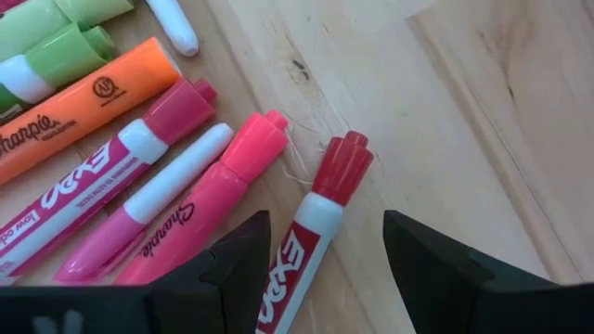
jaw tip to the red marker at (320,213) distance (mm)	4
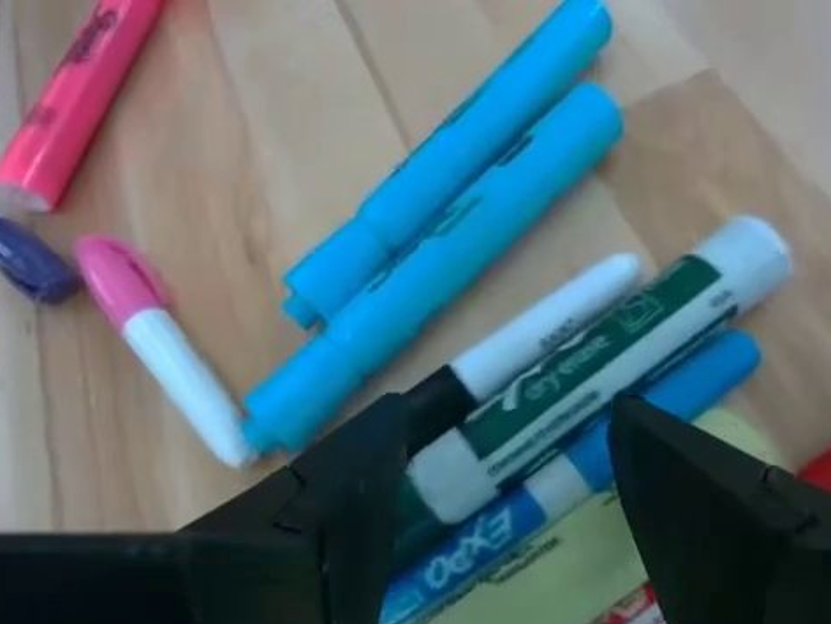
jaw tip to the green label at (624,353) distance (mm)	29
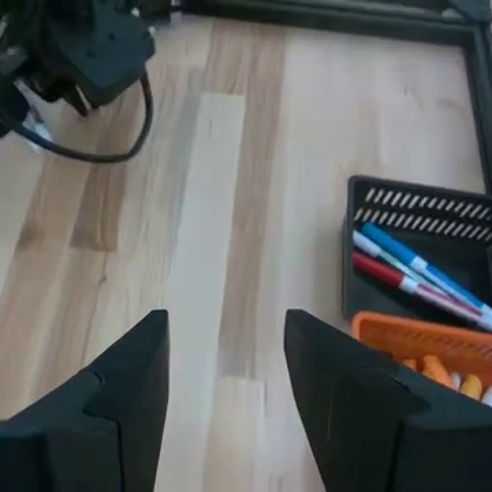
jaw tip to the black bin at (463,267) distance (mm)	338
